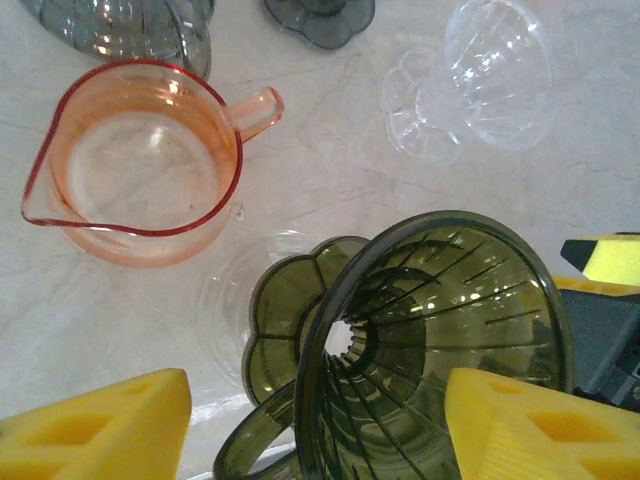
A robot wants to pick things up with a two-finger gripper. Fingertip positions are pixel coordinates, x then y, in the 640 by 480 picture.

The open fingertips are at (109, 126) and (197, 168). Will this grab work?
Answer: No

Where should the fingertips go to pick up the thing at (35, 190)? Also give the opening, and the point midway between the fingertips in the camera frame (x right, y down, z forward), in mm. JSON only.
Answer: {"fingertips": [[49, 114], [243, 176]], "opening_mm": 90, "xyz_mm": [-77, -45, 190]}

